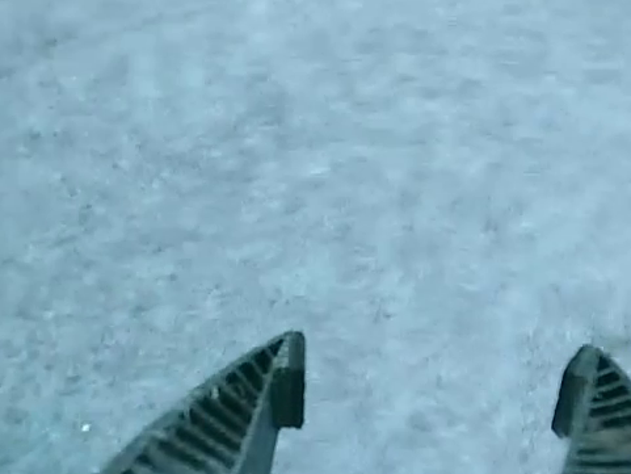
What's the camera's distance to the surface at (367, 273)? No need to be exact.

About 221 millimetres

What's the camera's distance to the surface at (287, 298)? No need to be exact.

About 211 millimetres

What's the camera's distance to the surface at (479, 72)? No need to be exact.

About 277 millimetres

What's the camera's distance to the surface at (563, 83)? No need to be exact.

About 287 millimetres

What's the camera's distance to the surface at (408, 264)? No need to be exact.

About 227 millimetres

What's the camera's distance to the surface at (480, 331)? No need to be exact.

About 222 millimetres

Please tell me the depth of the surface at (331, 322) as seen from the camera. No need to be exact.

About 211 millimetres

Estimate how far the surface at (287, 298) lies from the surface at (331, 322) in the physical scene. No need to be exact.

About 18 millimetres

